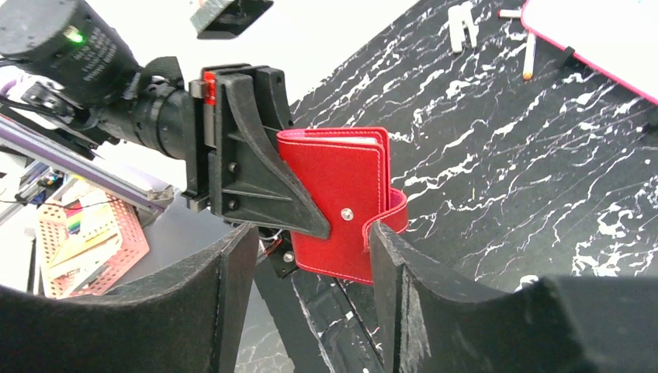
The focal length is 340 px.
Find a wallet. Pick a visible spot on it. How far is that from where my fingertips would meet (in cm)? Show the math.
Where the fingertips would meet: pixel (311, 229), depth ≈ 14.9 cm
Wallet: pixel (337, 158), depth ≈ 21.0 cm
Ahead = object depth - fingertip depth = 21.0 - 14.9 = 6.1 cm
Right of the fingertips ≈ 1.3 cm
Down from the fingertips ≈ -3.7 cm
Distance = sqrt(ahead^2 + right^2 + down^2) = sqrt(6.1^2 + 1.3^2 + (-3.7)^2) = 7.3 cm
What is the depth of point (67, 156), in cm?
63.4
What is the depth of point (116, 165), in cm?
72.4
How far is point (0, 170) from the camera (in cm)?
112.9
